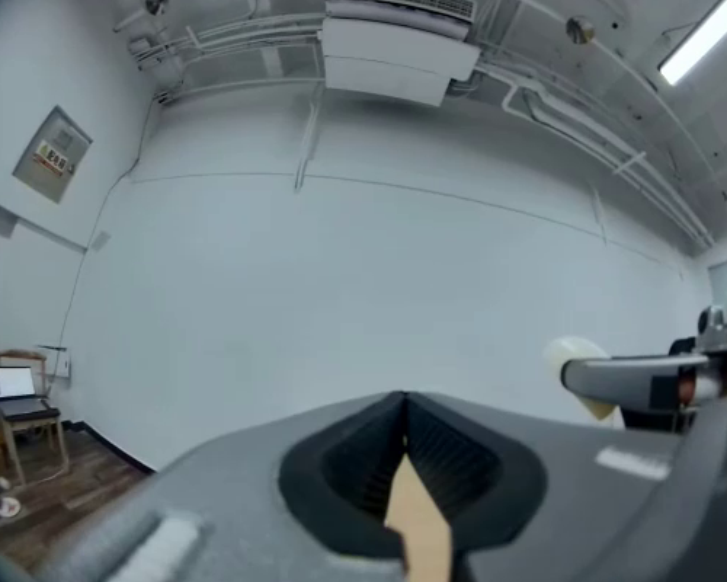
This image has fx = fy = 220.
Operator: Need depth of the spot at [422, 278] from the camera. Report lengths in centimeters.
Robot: 109.4 centimeters
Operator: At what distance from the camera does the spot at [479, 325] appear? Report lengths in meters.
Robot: 1.052 meters
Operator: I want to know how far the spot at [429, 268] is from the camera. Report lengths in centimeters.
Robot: 110.6 centimeters
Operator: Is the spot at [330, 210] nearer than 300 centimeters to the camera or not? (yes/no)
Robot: yes
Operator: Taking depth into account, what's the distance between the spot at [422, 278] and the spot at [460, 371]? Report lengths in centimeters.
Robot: 51.6 centimeters
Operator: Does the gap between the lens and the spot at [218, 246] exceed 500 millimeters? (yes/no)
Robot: yes
